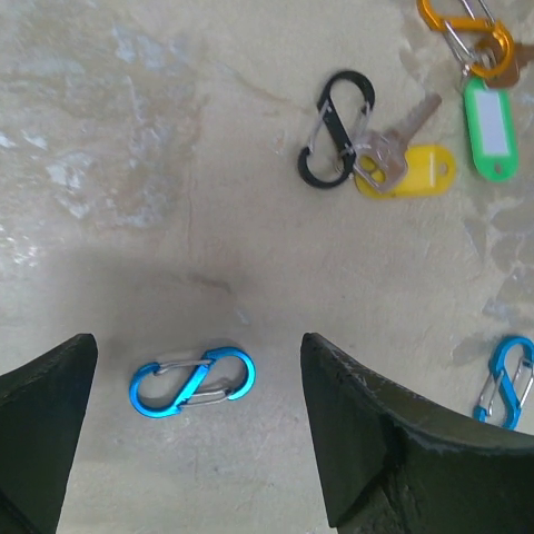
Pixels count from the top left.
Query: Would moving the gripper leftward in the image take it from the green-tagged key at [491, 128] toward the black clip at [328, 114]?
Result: yes
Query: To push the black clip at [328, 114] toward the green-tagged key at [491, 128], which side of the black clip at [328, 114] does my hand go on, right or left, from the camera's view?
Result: left
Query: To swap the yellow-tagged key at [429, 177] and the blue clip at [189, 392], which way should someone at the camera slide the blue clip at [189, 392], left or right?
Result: right
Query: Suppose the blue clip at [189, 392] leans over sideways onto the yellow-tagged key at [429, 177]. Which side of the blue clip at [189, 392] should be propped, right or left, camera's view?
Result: right
